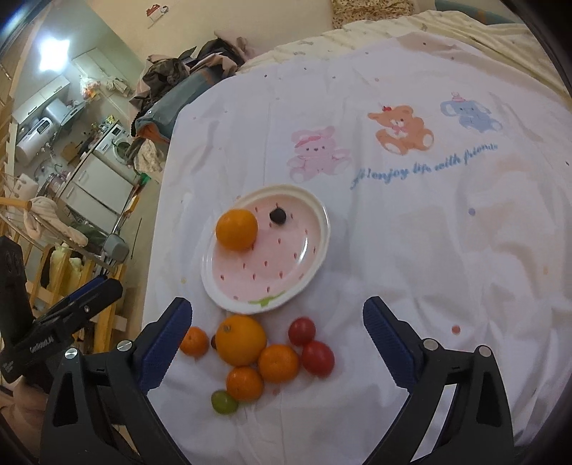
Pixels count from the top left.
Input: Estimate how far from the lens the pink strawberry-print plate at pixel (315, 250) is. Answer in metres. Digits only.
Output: 0.266
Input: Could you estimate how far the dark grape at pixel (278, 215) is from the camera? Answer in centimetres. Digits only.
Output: 31.6
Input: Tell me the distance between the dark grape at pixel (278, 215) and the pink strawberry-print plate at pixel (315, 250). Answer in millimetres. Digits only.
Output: 82
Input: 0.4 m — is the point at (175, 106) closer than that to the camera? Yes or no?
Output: no
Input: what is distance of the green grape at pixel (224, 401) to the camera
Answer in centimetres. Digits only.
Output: 19.2
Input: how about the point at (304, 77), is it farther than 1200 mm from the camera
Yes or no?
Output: no
